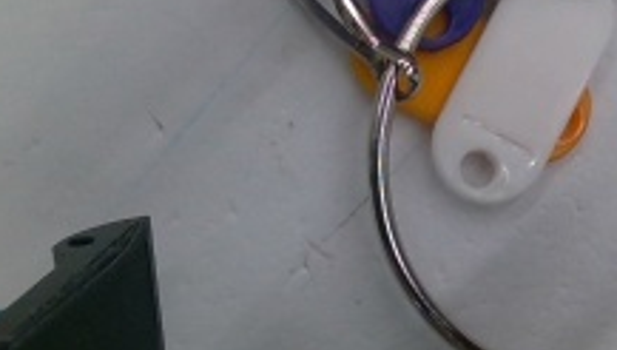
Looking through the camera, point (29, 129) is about 12.4 cm away.
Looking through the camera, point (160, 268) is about 12.2 cm away.
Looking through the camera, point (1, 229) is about 12.4 cm away.
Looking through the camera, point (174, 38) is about 12.4 cm away.
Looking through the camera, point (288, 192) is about 12.1 cm away.
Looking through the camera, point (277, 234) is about 12.1 cm away.
